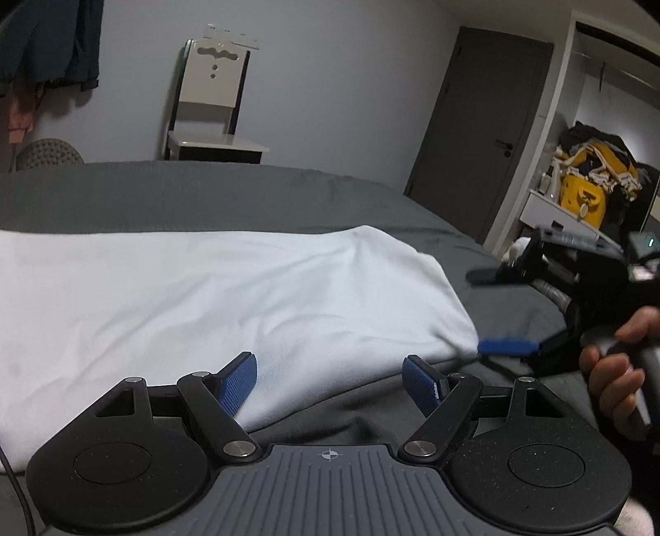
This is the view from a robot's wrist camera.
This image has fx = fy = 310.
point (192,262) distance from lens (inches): 9.5
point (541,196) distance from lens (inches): 58.5
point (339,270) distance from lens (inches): 11.1
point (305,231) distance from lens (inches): 14.4
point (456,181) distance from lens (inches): 89.7
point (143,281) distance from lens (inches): 8.0
